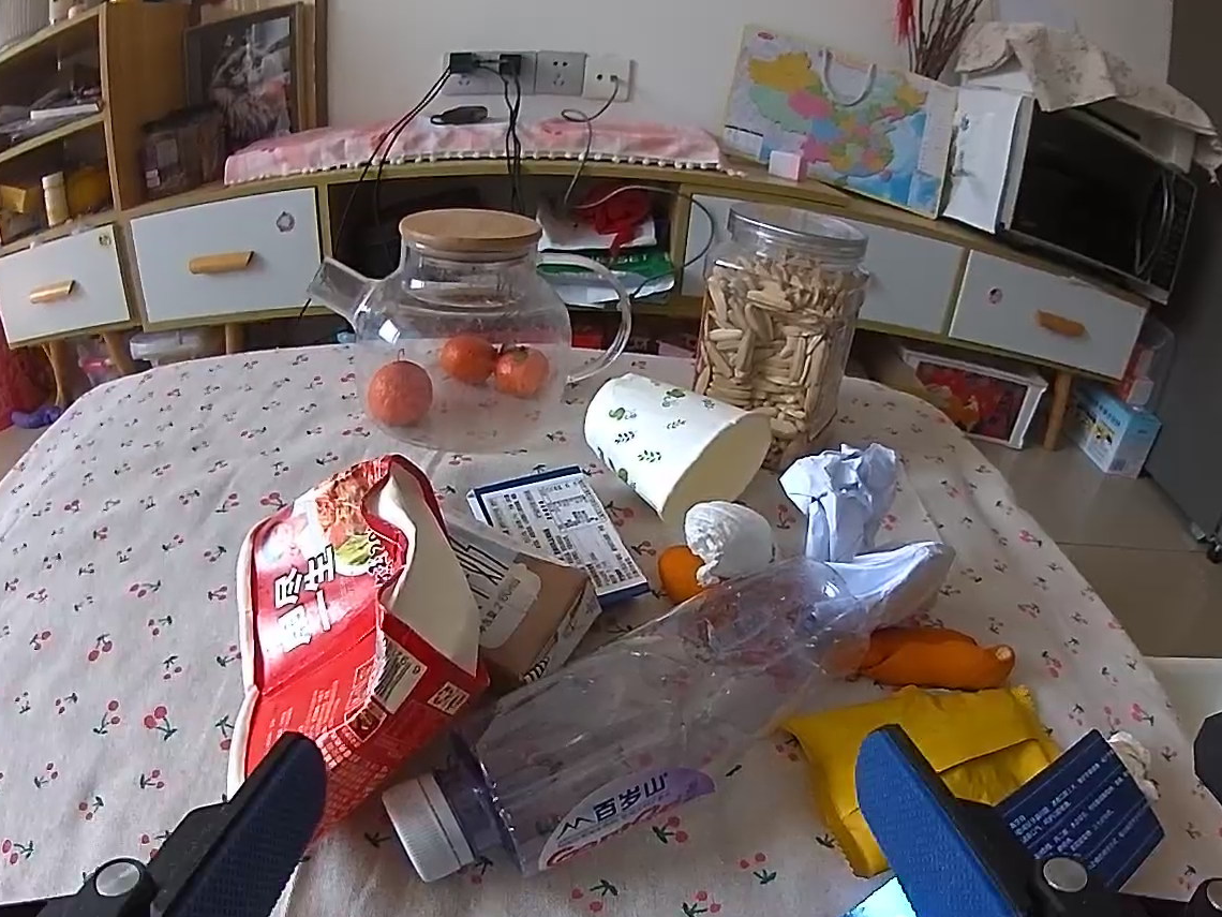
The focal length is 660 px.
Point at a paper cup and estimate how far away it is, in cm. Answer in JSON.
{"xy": [679, 447], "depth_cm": 32.1}
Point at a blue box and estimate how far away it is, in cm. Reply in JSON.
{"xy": [1114, 433], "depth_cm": 109.3}
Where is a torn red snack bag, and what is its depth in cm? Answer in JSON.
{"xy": [357, 612], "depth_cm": 18.1}
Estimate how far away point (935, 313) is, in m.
0.97
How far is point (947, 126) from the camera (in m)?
0.89
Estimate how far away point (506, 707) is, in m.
0.20
